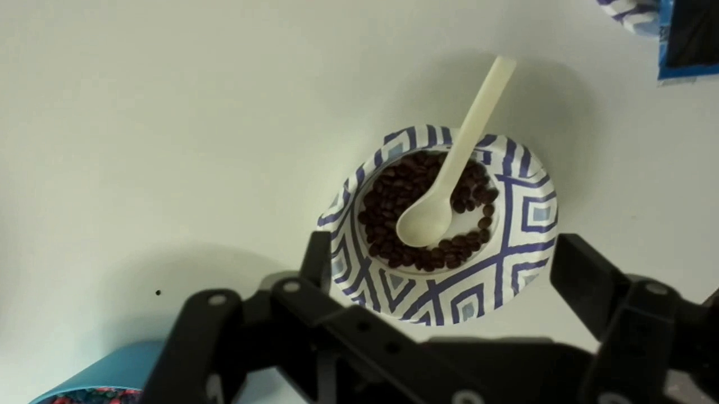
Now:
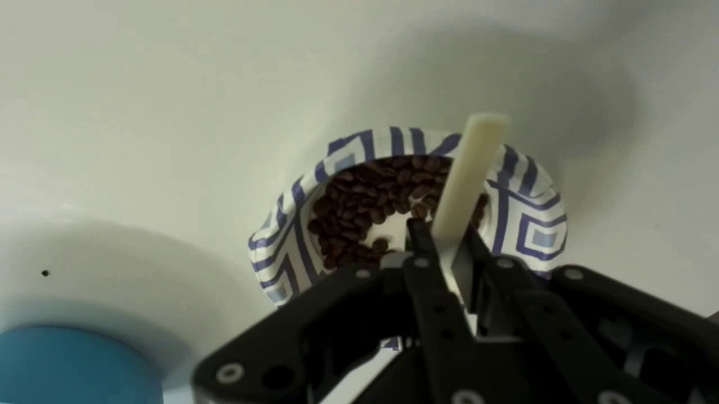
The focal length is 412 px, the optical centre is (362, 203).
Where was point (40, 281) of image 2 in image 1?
[153, 300]
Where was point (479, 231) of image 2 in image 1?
[492, 224]
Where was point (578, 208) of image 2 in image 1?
[569, 196]
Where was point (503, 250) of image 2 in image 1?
[511, 233]
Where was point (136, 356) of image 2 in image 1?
hidden
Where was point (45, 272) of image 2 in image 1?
[158, 292]
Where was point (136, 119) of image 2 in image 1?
[240, 158]
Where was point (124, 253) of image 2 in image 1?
[220, 268]
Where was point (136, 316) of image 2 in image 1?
hidden
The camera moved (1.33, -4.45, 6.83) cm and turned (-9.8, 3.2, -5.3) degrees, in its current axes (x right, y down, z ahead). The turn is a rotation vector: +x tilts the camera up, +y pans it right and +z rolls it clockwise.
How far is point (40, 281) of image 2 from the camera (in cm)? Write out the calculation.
In image 1: (153, 300)
Lens distortion: small
Without the rotation = (153, 300) rotated by (9.8, -3.2, 5.3) degrees = (123, 209)
Disparity in x = 123 − 40 = 83 px
Pixels from centre = 123 − 362 = -239 px
Depth = (focal length × move right − pixels from centre × move ahead) ÷ disparity = (412 × 1.33 − (-239) × 6.83) ÷ 83 = (547.96 − (-1632.37)) ÷ 83 = 2180.33 ÷ 83 = 26.3 cm
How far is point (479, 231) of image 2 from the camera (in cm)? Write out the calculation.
In image 1: (492, 224)
Lens distortion: small
Without the rotation = (492, 224) rotated by (9.8, -3.2, 5.3) degrees = (468, 164)
Disparity in y = 164 − 231 = -67 px
Pixels from centre = 164 − 203 = -39 px
Depth = (focal length × move down − pixels from centre × move ahead) ÷ disparity = (412 × (-4.45) − (-39) × 6.83) ÷ (-67) = (-1833.4 − (-266.37)) ÷ (-67) = -1567.03 ÷ (-67) = 23.4 cm
